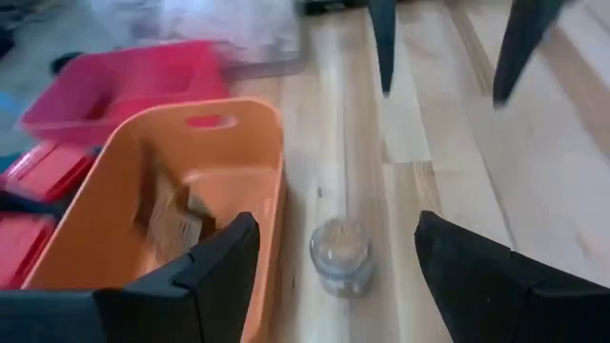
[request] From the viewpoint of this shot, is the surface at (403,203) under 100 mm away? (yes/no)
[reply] no
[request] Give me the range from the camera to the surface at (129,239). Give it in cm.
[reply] 26.8 cm
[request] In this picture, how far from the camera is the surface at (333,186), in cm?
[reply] 29.8 cm
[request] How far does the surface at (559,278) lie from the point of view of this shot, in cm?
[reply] 6.1 cm
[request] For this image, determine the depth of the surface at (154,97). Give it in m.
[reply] 0.399 m
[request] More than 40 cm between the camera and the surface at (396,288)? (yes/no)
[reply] no
